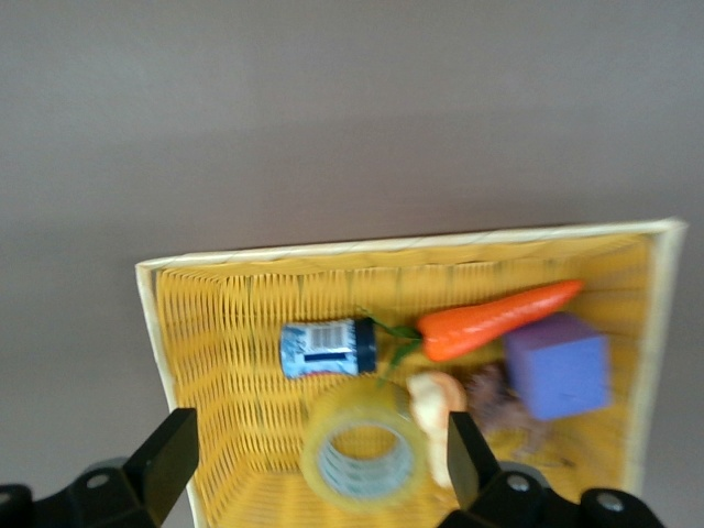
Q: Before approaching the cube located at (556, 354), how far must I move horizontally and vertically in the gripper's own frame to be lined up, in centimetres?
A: The gripper should go 16.7 centimetres right and 2.7 centimetres down.
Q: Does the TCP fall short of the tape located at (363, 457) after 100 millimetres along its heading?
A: Yes
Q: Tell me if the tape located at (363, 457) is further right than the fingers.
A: Yes
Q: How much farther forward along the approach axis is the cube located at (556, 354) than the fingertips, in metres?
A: That'd be 0.158 metres.
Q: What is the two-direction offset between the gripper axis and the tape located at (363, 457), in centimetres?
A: Aligning the claw with the tape located at (363, 457) in gripper coordinates takes 2.2 centimetres right and 16.0 centimetres down.
